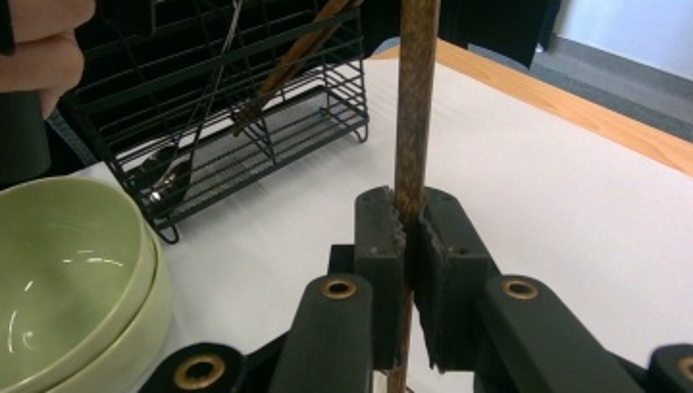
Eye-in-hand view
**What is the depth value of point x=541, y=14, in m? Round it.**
1.25 metres

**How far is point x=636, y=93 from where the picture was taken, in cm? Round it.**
153 centimetres

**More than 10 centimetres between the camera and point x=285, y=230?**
Yep

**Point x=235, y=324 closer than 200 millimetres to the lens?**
Nope

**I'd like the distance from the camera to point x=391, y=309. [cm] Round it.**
7 centimetres

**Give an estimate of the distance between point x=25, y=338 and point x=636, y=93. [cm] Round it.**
188 centimetres

